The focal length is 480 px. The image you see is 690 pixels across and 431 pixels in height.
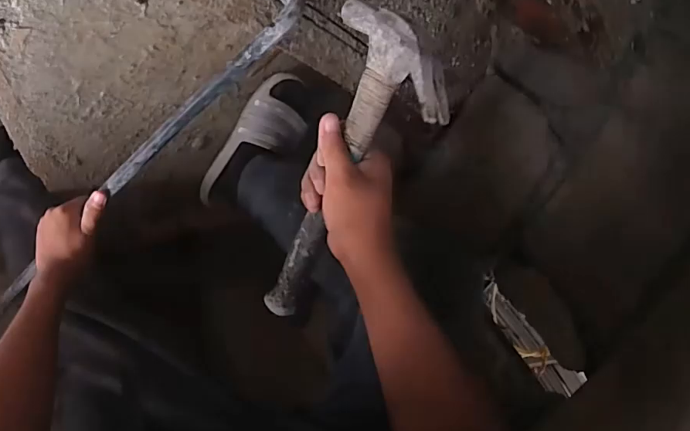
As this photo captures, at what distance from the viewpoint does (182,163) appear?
801 millimetres

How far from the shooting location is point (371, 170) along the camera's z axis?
0.40 meters

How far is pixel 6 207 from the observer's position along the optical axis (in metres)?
0.64

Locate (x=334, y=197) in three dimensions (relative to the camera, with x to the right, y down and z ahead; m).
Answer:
(-0.008, -0.015, 0.391)

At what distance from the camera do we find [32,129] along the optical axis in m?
0.60

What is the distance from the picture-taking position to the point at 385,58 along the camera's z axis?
348mm

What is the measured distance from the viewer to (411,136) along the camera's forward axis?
0.82m

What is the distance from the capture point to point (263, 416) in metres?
0.51

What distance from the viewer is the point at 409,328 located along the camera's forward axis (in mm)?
382

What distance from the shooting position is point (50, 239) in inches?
18.59
